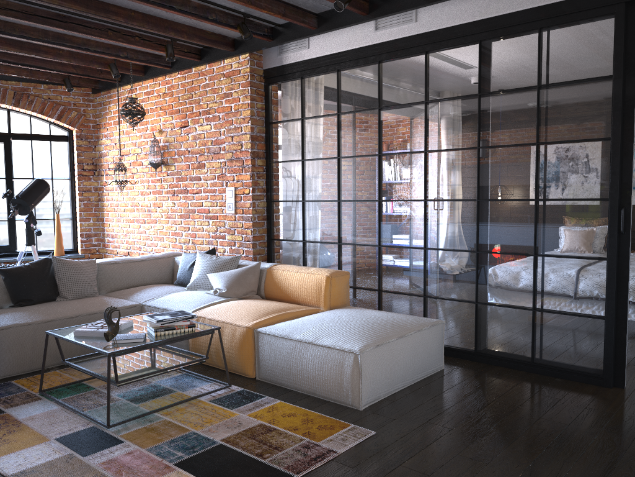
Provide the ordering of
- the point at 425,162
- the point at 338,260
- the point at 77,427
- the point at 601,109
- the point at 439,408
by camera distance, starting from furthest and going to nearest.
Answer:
the point at 338,260 > the point at 425,162 > the point at 601,109 > the point at 439,408 > the point at 77,427

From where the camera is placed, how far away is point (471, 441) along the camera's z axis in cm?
274

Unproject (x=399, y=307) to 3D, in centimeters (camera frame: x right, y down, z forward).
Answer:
(67, 54, 449)

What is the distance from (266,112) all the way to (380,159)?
1415mm

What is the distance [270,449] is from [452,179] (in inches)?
94.8

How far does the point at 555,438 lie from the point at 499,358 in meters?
1.19

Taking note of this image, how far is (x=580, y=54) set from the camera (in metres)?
3.48

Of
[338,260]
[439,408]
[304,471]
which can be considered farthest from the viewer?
[338,260]

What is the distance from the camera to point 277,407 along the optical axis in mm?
3192

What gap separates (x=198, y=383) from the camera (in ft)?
11.9

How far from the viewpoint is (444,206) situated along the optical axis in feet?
13.7

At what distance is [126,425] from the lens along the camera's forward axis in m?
2.95

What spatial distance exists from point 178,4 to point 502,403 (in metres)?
3.57

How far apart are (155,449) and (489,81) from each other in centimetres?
316

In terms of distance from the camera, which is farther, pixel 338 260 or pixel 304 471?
pixel 338 260

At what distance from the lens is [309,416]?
3049 millimetres

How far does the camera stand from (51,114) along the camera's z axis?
6.80m

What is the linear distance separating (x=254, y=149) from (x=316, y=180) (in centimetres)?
73

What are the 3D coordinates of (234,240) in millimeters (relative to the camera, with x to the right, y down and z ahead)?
(-822, -14, 5458)

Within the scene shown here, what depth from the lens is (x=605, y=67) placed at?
3390 millimetres

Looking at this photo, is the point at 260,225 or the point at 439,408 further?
the point at 260,225

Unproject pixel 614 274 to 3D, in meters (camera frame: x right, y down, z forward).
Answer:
(1.85, 0.20, 3.42)
